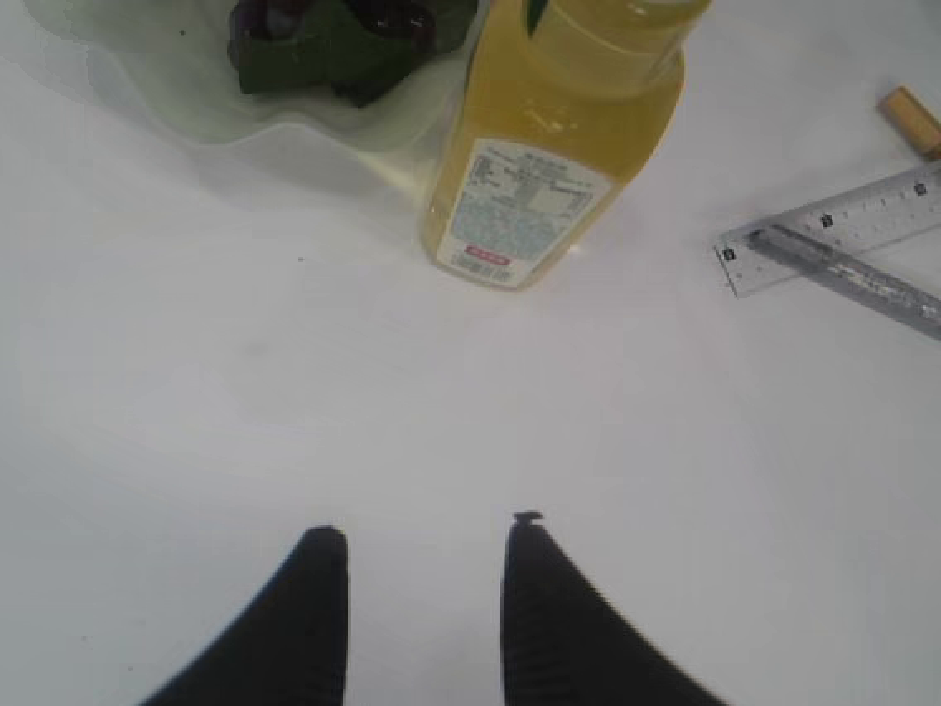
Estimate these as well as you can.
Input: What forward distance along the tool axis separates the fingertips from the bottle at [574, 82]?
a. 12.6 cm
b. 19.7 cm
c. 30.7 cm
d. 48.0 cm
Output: a. 12.6 cm
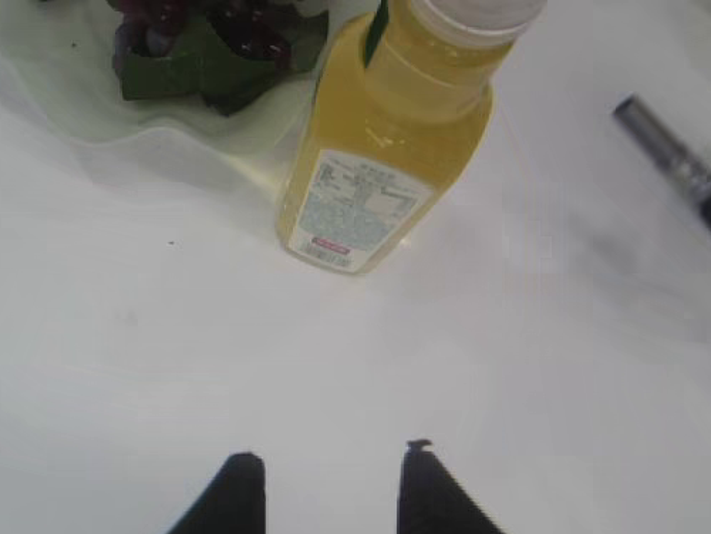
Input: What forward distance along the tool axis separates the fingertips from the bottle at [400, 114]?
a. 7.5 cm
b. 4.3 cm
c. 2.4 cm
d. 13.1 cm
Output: d. 13.1 cm
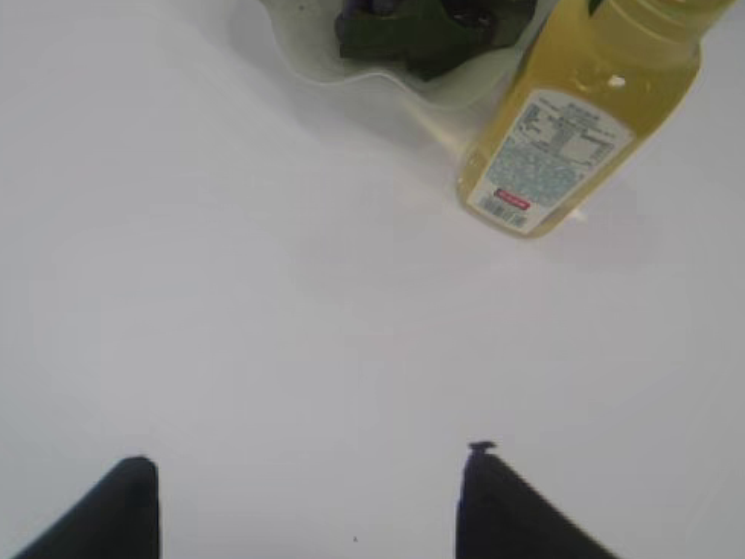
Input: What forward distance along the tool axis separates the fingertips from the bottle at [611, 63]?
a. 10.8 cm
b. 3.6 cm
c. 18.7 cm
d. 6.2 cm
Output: c. 18.7 cm
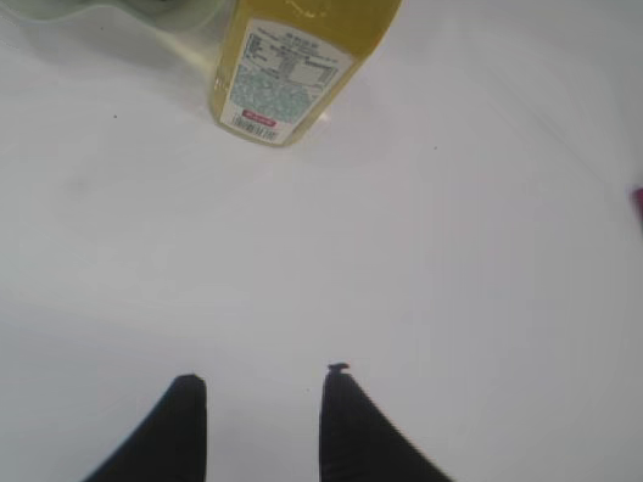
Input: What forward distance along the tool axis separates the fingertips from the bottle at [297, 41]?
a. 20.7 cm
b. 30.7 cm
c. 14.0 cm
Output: c. 14.0 cm
